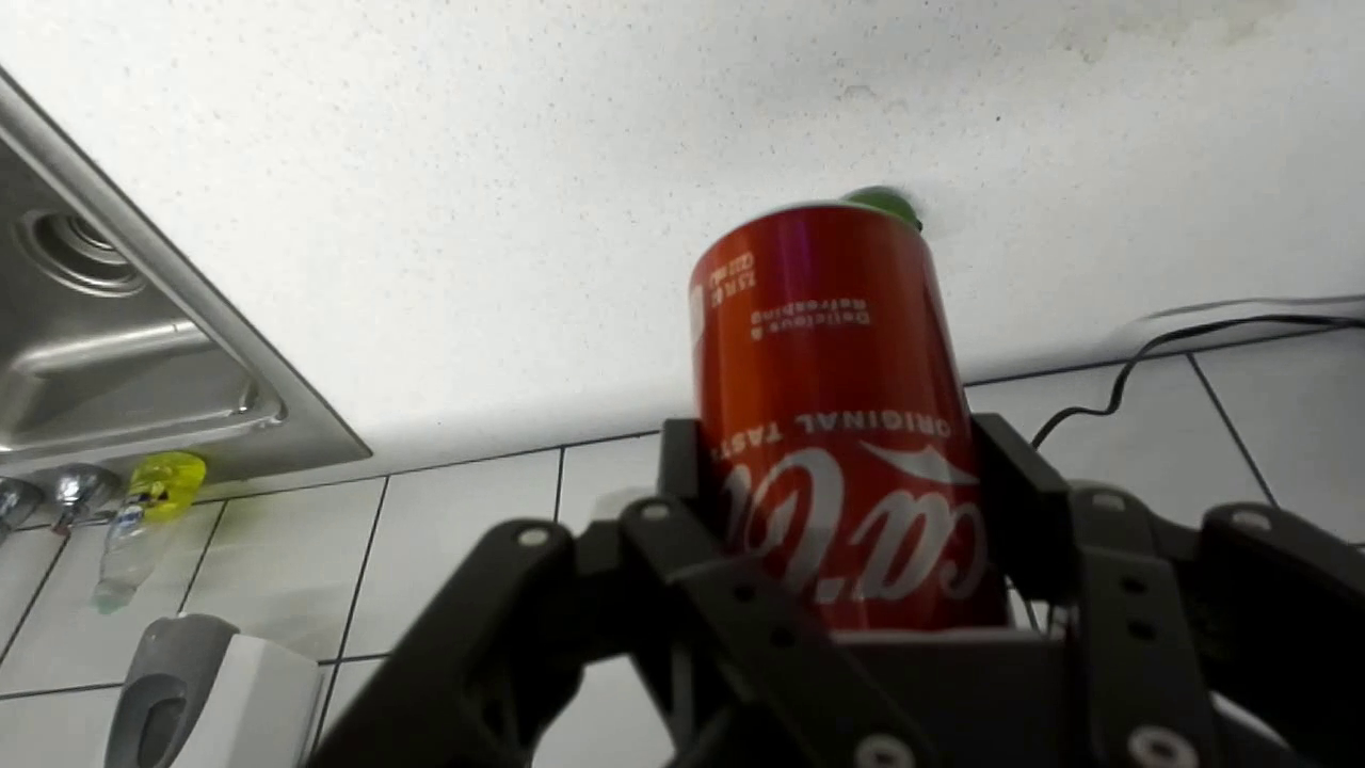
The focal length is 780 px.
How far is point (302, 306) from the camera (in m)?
0.659
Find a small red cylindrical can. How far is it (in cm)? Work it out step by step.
Location: (838, 406)
Opposite edges: (706, 452), (965, 402)
Span in pixels = √((965 - 706)² + (452 - 402)²) = 264 px
Actual span ≈ 5.2 cm
Depth = focal length · actual span / span in pixels = 780 · 5.2 / 264 = 15.4 cm
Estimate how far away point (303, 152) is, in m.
0.541
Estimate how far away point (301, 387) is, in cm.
73.4
